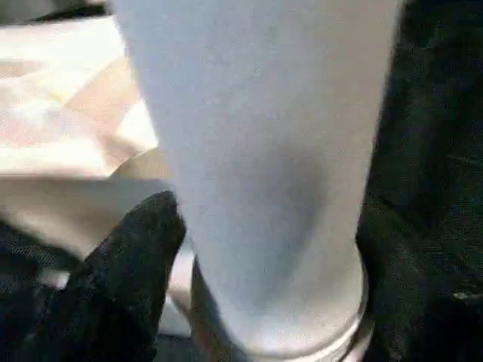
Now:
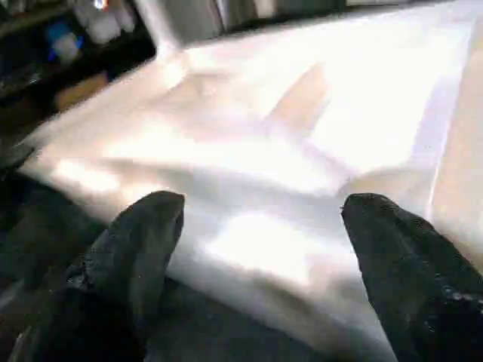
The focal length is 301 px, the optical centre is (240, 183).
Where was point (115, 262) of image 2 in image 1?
on the gripper
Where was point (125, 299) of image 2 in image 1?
on the gripper
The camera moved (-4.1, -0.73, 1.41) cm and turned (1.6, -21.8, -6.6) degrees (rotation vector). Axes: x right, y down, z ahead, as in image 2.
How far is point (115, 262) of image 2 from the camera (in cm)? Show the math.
In image 1: it moves with the camera, so can't triangulate
Depth by eye ≈ 7.1 cm
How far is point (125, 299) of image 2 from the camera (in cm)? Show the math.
In image 1: it moves with the camera, so can't triangulate
Depth by eye ≈ 6.7 cm
